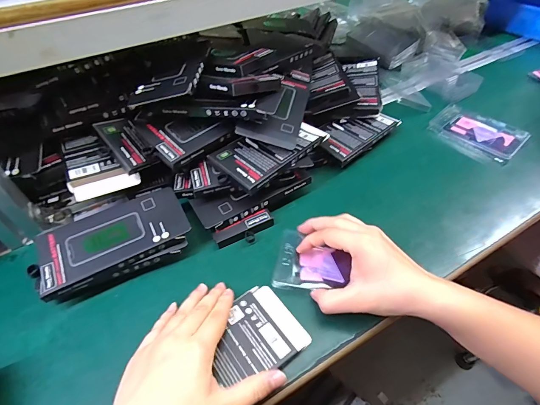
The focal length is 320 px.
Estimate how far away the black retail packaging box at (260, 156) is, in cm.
40.2
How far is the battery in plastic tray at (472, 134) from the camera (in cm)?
50.7
